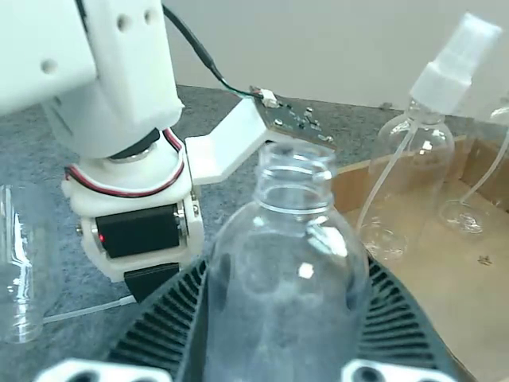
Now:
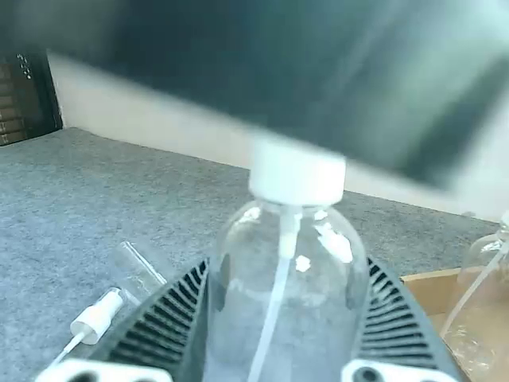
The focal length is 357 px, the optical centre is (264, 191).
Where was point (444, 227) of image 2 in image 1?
[362, 121]
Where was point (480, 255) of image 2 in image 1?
[389, 138]
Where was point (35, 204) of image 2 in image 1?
out of view
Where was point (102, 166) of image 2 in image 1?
out of view
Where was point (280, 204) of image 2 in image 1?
moved
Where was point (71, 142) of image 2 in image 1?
out of view
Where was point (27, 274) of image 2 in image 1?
out of view
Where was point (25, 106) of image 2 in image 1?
out of view
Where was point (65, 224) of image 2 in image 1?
out of view
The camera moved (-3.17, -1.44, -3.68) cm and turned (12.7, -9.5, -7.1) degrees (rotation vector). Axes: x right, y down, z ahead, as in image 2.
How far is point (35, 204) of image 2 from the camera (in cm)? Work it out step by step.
Same point in image 1: out of view, so can't triangulate
Depth: about 45.0 cm
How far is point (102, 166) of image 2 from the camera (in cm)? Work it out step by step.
Same point in image 1: out of view, so can't triangulate
Depth: about 56.1 cm
